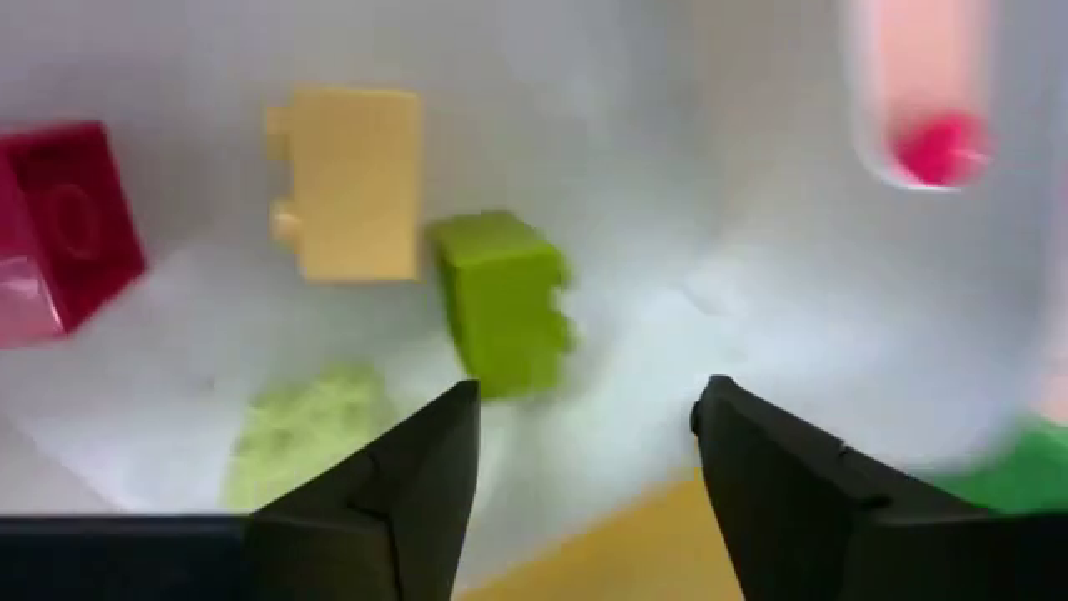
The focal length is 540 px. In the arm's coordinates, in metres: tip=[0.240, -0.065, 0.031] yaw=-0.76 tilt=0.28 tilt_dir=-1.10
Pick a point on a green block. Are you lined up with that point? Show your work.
Green block: pixel (499, 301)
Where the gripper would land: (567, 364)
Error right in the picture: about -0.014 m
Error up in the picture: about 0.017 m
Picture right, in the arm's axes = (cos(yaw), sin(yaw)) = (cos(-0.76), sin(-0.76)) = (0.725, -0.689)
Picture up, in the arm's axes = (-sin(yaw), cos(yaw)) = (0.689, 0.725)
Move = error right * picture right + error up * picture up = -0.014 * (0.725, -0.689) + 0.017 * (0.689, 0.725) = (0.002, 0.022) m
Goal = tip + move = (0.240, -0.065) + (0.002, 0.022) = (0.242, -0.043) m
Length of the move = sqrt(0.002^2 + 0.022^2) = 0.022 m
Lined up (within 0.02 m)? 0.022 >= 0.02, so no
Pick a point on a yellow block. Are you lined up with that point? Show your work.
Yellow block: pixel (347, 184)
Where the gripper would land: (567, 364)
Error right in the picture: about -0.041 m
Error up in the picture: about 0.043 m
Picture right, in the arm's axes = (cos(yaw), sin(yaw)) = (cos(-0.76), sin(-0.76)) = (0.725, -0.689)
Picture up, in the arm's axes = (-sin(yaw), cos(yaw)) = (0.689, 0.725)
Move = error right * picture right + error up * picture up = -0.041 * (0.725, -0.689) + 0.043 * (0.689, 0.725) = (0.000, 0.059) m
Goal = tip + move = (0.240, -0.065) + (0.000, 0.059) = (0.240, -0.006) m
Length of the move = sqrt(0.000^2 + 0.059^2) = 0.059 m
Lined up (within 0.02 m)? 0.059 >= 0.02, so no
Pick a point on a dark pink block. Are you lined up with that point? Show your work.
Dark pink block: pixel (60, 226)
Where the gripper would land: (567, 364)
Error right in the picture: about -0.089 m
Error up in the picture: about 0.037 m
Picture right, in the arm's axes = (cos(yaw), sin(yaw)) = (cos(-0.76), sin(-0.76)) = (0.725, -0.689)
Picture up, in the arm's axes = (-sin(yaw), cos(yaw)) = (0.689, 0.725)
Move = error right * picture right + error up * picture up = -0.089 * (0.725, -0.689) + 0.037 * (0.689, 0.725) = (-0.039, 0.088) m
Goal = tip + move = (0.240, -0.065) + (-0.039, 0.088) = (0.201, 0.023) m
Length of the move = sqrt((-0.039)^2 + 0.088^2) = 0.096 m
Lined up (within 0.02 m)? 0.096 >= 0.02, so no
